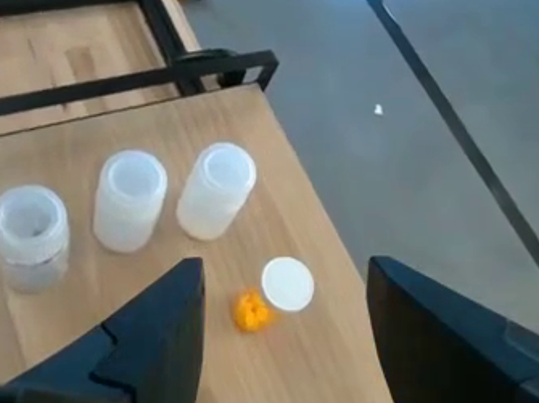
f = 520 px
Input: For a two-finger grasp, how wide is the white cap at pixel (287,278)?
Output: The white cap at pixel (287,278) measures 2.4 centimeters across.
